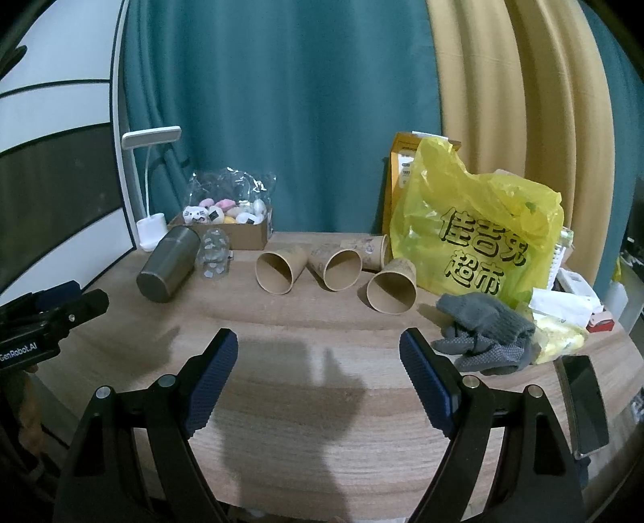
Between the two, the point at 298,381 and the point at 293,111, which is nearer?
the point at 298,381

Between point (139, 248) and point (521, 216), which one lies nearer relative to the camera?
point (521, 216)

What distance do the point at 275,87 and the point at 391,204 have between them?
383mm

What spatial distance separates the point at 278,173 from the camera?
58.5 cm

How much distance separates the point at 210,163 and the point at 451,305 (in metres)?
0.606

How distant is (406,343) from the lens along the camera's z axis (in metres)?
0.103

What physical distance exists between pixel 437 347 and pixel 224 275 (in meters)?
0.383

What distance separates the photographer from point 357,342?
305 millimetres

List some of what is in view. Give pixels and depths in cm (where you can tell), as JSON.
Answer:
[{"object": "phone", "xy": [583, 402]}, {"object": "yellow plastic bag", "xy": [478, 237], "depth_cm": 33.9}, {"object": "clear patterned cup", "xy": [213, 255]}, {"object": "grey metal tumbler", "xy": [167, 268], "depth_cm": 36.4}, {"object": "orange packet", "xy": [402, 160], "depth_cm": 46.0}]

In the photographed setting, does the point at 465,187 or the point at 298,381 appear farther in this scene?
the point at 465,187

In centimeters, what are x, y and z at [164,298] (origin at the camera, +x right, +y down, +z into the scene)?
(-26.4, 5.9, 36.2)

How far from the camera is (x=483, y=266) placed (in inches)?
12.80

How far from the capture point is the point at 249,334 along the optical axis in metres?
0.320

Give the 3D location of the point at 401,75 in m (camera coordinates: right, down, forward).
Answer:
(0.189, -0.428, 0.414)

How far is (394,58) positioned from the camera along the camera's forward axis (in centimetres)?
39.4

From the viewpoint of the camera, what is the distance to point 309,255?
17.34 inches

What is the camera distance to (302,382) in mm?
254

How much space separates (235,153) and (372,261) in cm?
41.7
